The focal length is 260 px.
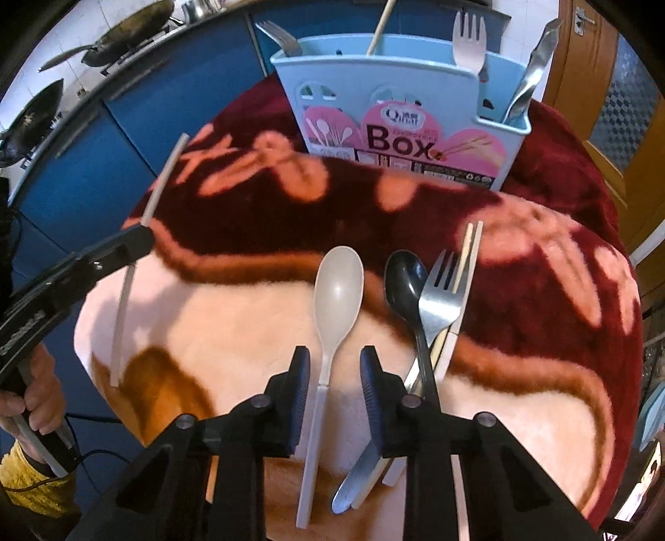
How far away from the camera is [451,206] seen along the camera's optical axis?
16.7 centimetres

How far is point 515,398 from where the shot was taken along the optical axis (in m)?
0.109

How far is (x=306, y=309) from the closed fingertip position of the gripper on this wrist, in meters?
0.037

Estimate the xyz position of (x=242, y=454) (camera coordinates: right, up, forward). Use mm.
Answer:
(-24, -43, 54)

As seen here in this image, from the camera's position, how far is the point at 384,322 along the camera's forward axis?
0.464 feet

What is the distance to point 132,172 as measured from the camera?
45.1 centimetres

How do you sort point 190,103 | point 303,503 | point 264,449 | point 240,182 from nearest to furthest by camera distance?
point 264,449
point 303,503
point 240,182
point 190,103

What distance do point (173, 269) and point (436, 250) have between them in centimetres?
20.3

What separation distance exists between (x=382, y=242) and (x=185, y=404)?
170mm

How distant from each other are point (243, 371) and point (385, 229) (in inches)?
5.06

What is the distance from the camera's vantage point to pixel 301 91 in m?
0.150

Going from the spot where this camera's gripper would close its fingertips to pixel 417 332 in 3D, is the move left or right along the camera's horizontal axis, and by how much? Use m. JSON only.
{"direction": "right", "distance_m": 0.044}

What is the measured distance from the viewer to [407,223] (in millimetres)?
166

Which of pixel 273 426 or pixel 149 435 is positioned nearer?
pixel 273 426

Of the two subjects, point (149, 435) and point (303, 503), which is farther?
point (149, 435)

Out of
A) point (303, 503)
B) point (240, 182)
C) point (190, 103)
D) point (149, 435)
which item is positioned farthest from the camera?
point (190, 103)

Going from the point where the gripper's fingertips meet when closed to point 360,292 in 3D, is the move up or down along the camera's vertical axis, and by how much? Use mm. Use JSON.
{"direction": "up", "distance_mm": 35}

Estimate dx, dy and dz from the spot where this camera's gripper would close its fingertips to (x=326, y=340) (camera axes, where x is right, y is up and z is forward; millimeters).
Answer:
(-5, 9, 8)

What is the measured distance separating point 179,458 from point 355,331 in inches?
4.35

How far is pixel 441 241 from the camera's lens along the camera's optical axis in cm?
15.7

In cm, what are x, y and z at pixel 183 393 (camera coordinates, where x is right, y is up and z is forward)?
(-10.0, -7.0, 13.9)

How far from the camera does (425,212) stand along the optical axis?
16.8cm

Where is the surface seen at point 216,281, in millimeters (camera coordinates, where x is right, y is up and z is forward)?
(-84, 5, 171)

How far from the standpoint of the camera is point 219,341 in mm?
152

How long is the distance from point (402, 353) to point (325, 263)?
0.227ft
